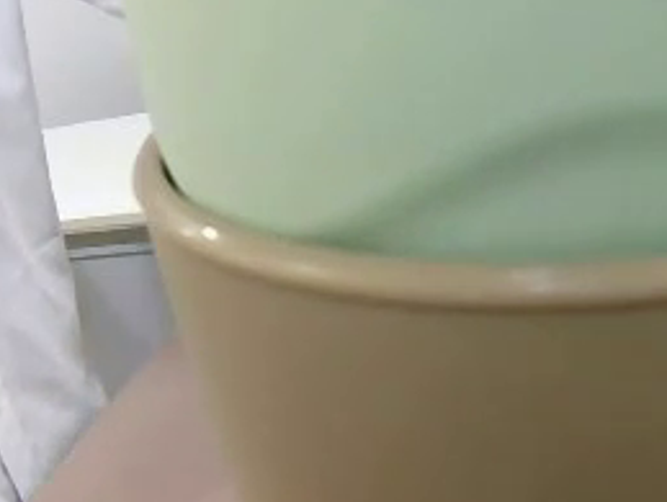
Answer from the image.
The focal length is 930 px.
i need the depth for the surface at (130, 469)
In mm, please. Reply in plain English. Measured from the camera, the surface at (130, 469) is 562 millimeters away.
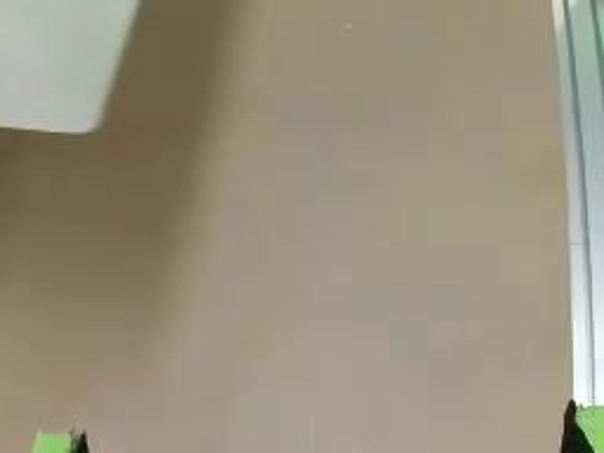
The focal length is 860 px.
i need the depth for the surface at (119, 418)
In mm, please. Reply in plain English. Measured from the camera, the surface at (119, 418) is 538 millimeters away.
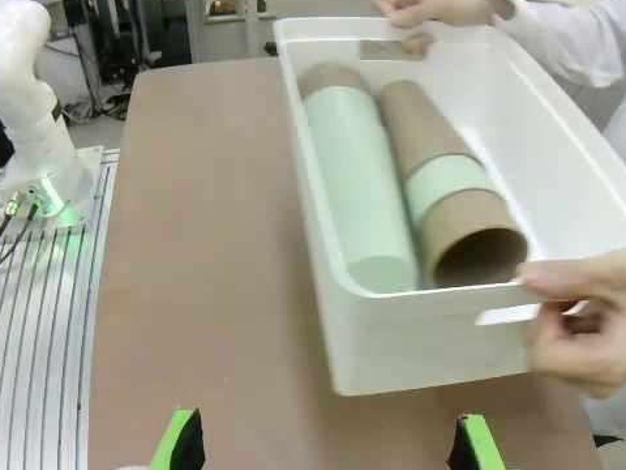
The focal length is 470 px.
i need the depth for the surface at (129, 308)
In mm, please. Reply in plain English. Measured from the camera, the surface at (129, 308) is 574 millimeters away.
